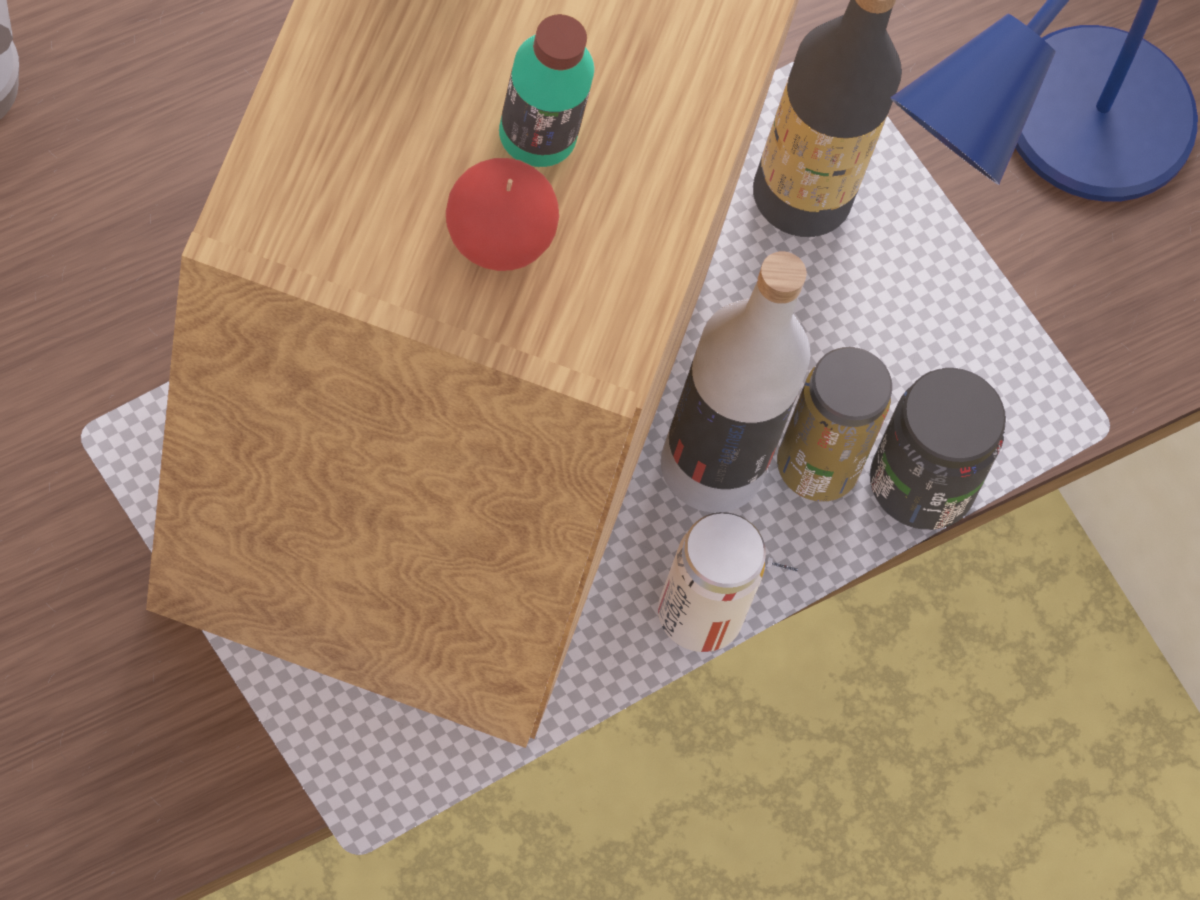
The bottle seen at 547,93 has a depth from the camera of 2.55 m.
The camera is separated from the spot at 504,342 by 2.57 m.
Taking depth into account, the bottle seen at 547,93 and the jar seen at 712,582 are 0.53 m apart.
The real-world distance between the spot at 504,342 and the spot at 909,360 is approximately 0.69 m.
